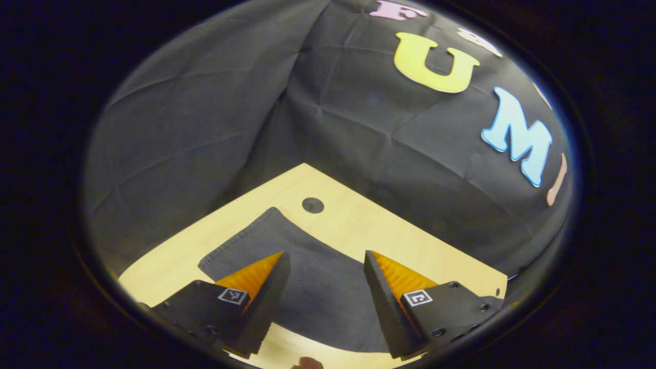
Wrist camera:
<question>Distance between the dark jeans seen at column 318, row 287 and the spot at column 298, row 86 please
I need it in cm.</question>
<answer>107.7cm</answer>
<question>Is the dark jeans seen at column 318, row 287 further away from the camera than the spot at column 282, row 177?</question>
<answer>No</answer>
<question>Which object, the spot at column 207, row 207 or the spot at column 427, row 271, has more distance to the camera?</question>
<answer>The spot at column 207, row 207</answer>
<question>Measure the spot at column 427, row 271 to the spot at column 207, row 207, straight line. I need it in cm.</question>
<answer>120.8cm</answer>
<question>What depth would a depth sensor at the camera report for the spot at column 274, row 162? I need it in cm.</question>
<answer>113.9cm</answer>
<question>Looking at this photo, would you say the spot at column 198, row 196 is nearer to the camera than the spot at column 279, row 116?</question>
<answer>Yes</answer>
